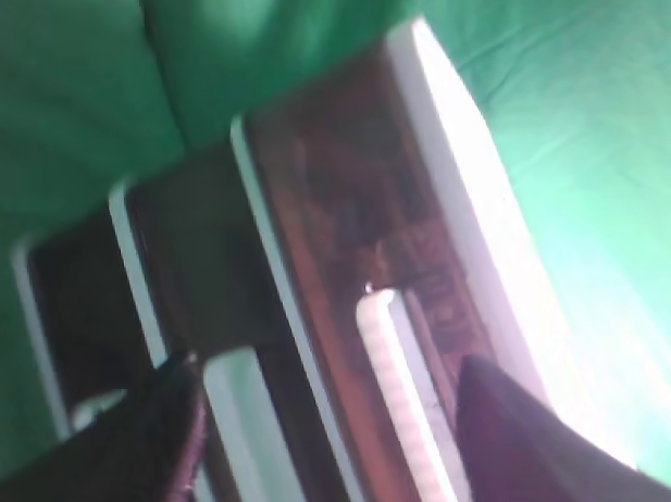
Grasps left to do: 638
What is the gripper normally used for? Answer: It is used for grasping and holding objects.
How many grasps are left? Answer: There are 638 grasps left to do.
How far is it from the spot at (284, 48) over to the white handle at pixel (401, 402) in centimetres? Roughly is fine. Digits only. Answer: 43
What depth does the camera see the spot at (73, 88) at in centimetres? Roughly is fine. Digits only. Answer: 45
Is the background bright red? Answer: No, it's green.
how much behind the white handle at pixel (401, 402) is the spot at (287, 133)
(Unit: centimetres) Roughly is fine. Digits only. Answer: 4
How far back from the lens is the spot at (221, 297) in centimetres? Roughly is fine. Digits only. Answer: 28
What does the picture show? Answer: A blurry close view of dark brown panels with pale edges and pale raised bars, against a green background, with dark gripper fingers at the bottom.
